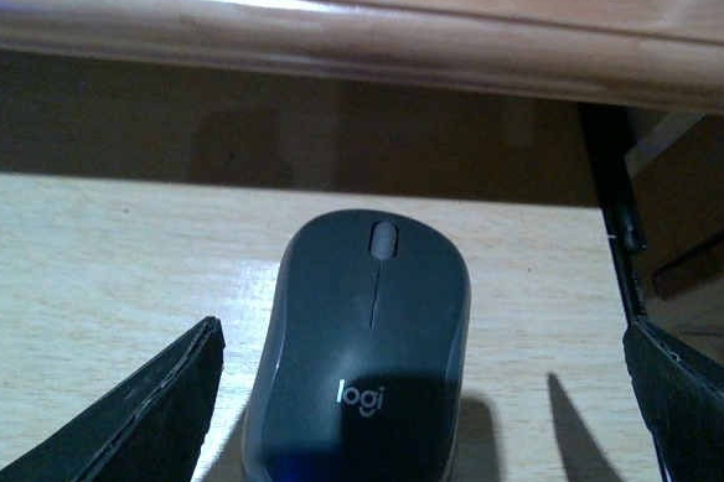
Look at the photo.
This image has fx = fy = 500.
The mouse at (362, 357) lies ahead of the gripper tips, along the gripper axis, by 8 millimetres.
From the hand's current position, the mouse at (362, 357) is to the left.
